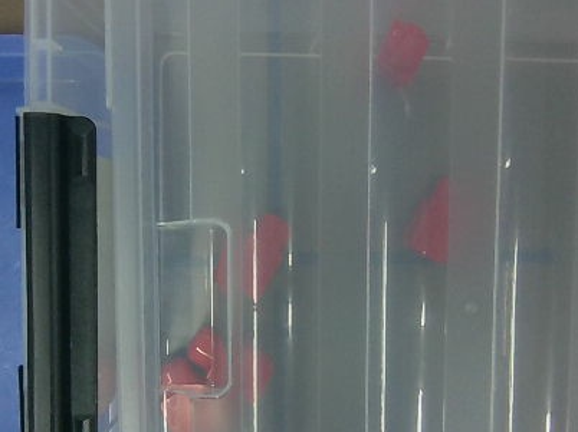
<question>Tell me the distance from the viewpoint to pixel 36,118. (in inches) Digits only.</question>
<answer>11.7</answer>
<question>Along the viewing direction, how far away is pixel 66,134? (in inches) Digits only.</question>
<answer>12.1</answer>
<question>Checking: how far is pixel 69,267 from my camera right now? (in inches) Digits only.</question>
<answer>12.2</answer>
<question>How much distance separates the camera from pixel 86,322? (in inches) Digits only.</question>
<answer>12.3</answer>
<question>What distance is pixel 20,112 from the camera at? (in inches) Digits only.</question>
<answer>12.0</answer>
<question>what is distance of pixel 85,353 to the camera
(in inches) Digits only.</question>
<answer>12.3</answer>
